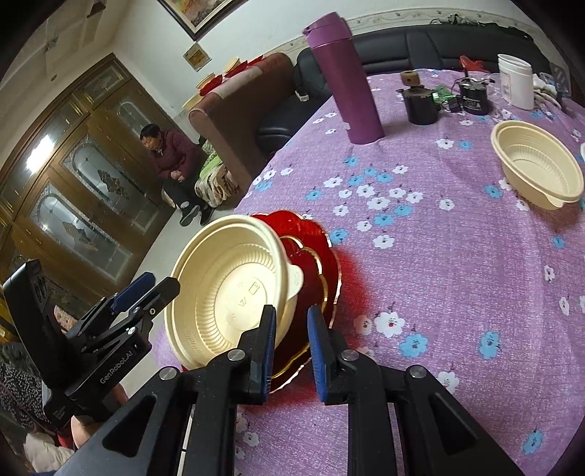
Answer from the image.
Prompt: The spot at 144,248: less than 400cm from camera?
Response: Yep.

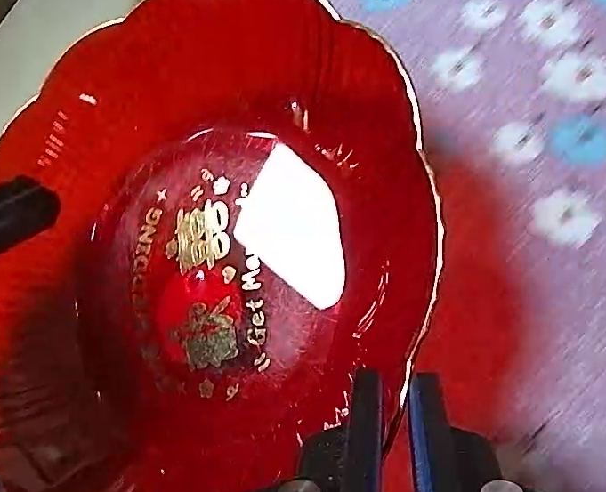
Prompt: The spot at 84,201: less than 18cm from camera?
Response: Nope.

